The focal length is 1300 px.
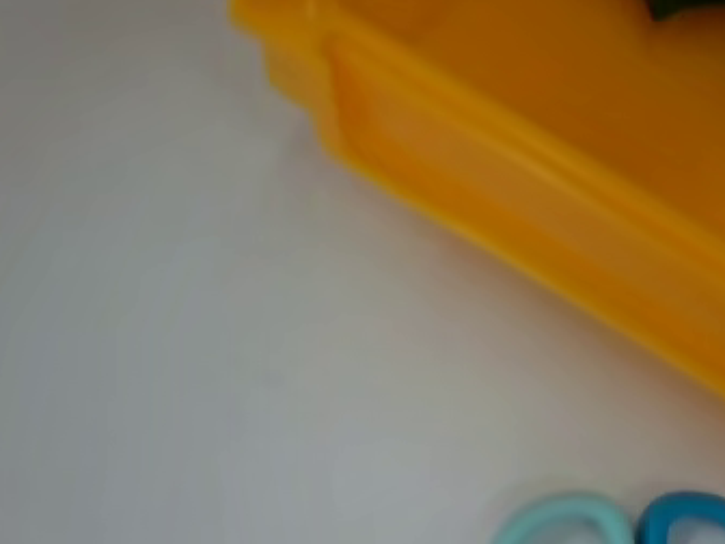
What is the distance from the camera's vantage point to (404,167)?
219mm

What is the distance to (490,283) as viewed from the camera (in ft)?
0.777

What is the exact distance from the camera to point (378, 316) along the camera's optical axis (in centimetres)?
23.5

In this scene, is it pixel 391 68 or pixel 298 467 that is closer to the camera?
pixel 391 68

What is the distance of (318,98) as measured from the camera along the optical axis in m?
0.203

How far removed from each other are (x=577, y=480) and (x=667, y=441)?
0.69 inches

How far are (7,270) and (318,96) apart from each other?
0.235ft

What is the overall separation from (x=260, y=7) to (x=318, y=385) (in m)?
0.075

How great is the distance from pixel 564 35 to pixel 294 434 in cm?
9.2

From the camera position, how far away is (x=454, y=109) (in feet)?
0.610

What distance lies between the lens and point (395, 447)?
228mm

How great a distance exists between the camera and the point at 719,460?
0.229 meters

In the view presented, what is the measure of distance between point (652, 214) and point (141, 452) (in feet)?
0.322

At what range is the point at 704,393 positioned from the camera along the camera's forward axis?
23.2 cm

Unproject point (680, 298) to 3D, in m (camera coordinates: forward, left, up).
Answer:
(0.201, -0.049, -0.004)

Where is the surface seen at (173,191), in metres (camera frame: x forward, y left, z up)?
(0.241, 0.035, 0.015)

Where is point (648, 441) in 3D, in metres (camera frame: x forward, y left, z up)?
(0.229, -0.050, -0.030)

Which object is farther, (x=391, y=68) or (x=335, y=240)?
(x=335, y=240)

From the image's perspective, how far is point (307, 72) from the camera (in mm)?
192

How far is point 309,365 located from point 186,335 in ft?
0.074
